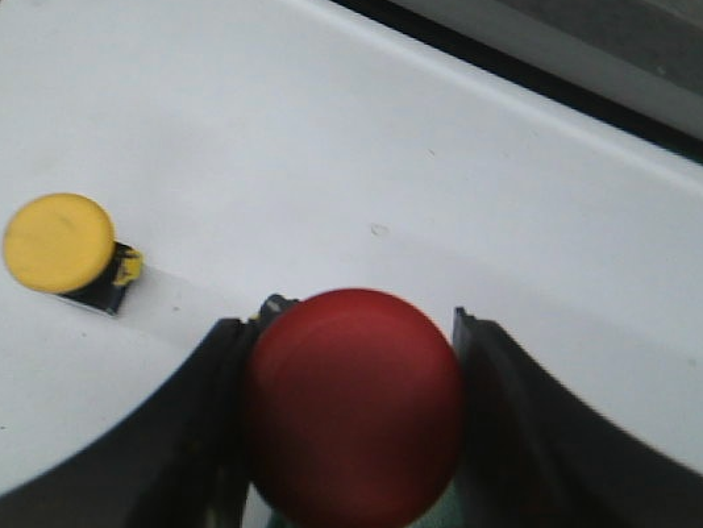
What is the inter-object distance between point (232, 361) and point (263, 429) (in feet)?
0.039

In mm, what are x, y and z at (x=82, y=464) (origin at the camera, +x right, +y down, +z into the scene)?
(-30, 22, 75)

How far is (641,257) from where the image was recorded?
35.5cm

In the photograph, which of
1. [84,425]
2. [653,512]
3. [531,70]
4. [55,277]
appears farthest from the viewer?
[531,70]

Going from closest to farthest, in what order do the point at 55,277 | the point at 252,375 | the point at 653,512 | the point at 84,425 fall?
1. the point at 653,512
2. the point at 252,375
3. the point at 55,277
4. the point at 84,425

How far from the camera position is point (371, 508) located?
0.336 ft

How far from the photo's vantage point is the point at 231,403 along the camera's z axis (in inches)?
4.00

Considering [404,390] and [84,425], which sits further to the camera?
[84,425]

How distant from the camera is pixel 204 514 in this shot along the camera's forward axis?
0.280 feet

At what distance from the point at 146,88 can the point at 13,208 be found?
0.286 feet

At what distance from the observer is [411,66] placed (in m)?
0.360

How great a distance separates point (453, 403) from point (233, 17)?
29.8 centimetres

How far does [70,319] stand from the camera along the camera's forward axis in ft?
0.979

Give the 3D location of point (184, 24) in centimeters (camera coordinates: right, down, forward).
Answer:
(-9.0, -13.0, 34.2)

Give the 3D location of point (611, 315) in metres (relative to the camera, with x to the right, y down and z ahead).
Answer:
(0.136, 0.027, 0.344)

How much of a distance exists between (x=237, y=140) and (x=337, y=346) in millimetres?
245

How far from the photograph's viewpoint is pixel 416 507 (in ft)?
0.343

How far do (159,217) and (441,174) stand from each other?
148 mm

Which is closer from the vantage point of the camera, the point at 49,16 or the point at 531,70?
the point at 49,16

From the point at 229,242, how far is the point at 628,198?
221mm

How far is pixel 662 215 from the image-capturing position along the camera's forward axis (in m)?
0.363

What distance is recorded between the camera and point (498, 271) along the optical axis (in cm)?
33.9

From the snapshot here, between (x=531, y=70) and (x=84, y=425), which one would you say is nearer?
(x=84, y=425)
